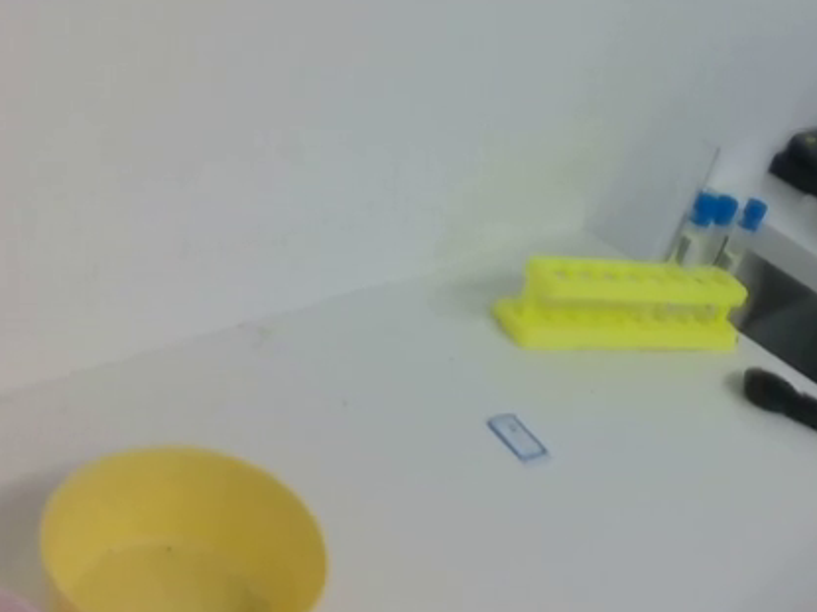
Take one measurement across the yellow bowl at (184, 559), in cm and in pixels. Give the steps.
Physical span ≈ 11.2 cm
Edge pixels: (53, 600), (323, 546)
Apparent span = √((323 - 53)² + (600 - 546)²) = 275 px
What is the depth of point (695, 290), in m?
0.907
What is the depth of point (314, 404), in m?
0.707
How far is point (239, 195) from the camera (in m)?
0.673
